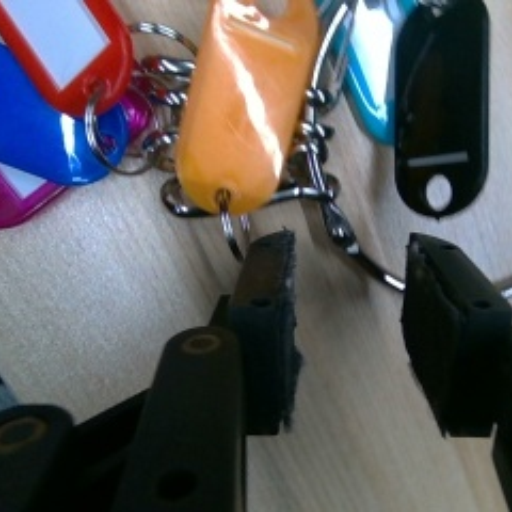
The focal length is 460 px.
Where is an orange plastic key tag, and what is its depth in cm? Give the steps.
Location: (259, 48)
Edges: (191, 89), (297, 115)
Span in the image = sqrt((297 - 191)**2 + (115 - 89)**2) = 109 px
Physical span ~ 2.1 cm
Depth = focal length * physical span / span in the image = 460 * 2.1 / 109 = 8.9 cm
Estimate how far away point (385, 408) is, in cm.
12.9
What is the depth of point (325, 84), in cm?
10.2
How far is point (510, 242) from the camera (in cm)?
12.4
